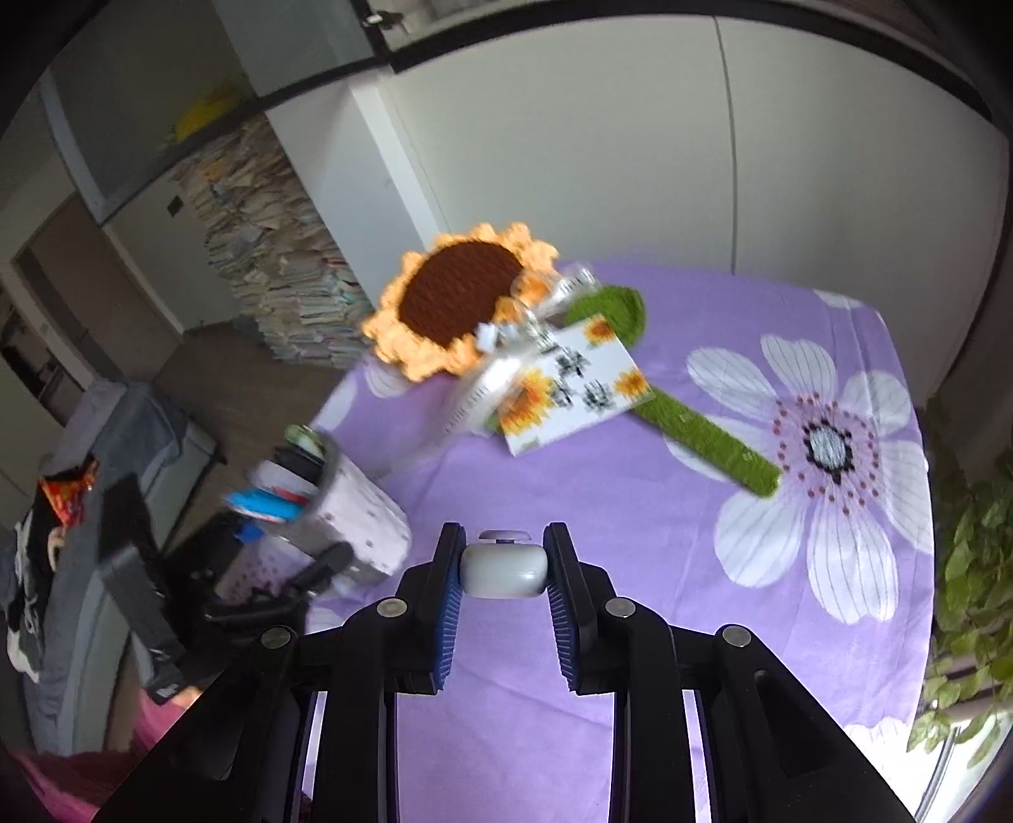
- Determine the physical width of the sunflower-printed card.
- 0.100 m.
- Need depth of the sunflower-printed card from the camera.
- 0.280 m.
